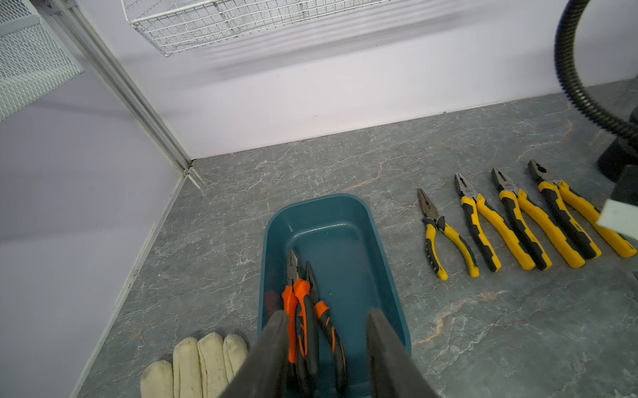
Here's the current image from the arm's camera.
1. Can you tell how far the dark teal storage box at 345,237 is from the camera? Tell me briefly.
It's roughly 38 centimeters from the lens.
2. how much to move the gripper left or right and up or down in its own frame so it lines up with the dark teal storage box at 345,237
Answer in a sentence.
It's 4 centimeters right and 14 centimeters down in the gripper's frame.
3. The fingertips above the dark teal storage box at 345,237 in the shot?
No.
